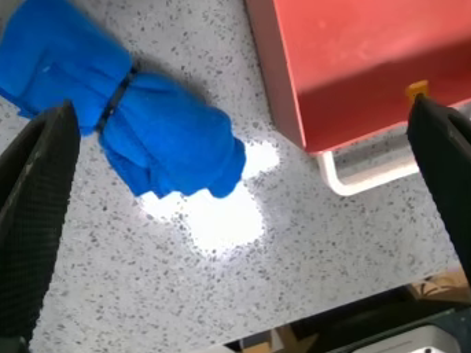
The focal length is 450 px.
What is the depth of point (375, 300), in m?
0.51
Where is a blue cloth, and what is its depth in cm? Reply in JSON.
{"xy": [121, 114], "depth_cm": 26.1}
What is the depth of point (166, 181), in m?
0.29
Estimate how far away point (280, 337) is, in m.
0.53
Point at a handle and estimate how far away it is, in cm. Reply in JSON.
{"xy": [385, 171], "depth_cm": 32.3}
